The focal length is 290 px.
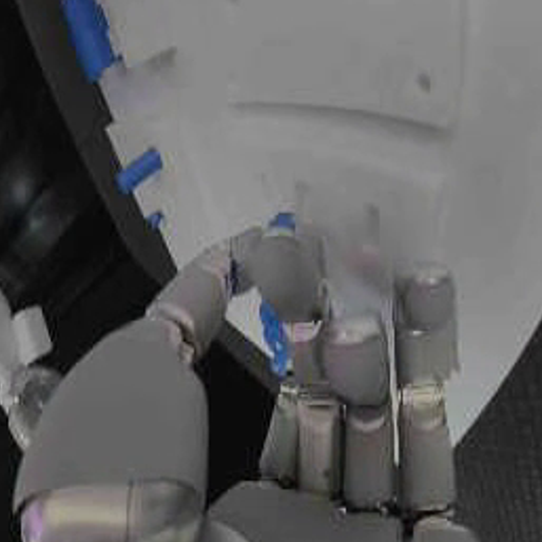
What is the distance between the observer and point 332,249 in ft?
0.477

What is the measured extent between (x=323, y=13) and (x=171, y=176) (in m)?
0.178

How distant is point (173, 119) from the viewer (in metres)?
0.196

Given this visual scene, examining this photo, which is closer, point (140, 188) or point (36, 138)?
point (140, 188)

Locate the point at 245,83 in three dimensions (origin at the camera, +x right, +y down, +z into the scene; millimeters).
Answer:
(-11, -71, 126)

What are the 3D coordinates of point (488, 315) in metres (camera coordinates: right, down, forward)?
(0.092, 0.012, 0.102)

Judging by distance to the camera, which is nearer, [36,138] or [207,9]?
[207,9]

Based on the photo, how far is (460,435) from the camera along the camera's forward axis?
144 millimetres

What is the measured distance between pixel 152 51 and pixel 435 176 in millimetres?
157

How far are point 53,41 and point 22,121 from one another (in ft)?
0.811

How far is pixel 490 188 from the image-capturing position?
0.082m

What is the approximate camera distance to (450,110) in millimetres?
75

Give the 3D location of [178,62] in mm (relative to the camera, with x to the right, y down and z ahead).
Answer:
(-55, -106, 160)

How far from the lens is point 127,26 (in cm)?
14.8

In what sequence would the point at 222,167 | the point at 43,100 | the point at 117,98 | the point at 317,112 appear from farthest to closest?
the point at 43,100, the point at 117,98, the point at 222,167, the point at 317,112

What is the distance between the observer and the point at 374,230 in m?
0.121

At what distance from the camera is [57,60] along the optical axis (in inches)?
13.10

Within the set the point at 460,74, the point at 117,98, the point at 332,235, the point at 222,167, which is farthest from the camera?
the point at 117,98

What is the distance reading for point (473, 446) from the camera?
0.147 meters

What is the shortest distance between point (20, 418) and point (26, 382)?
30 millimetres

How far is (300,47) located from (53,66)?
1.644 ft

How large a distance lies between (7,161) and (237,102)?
663 mm
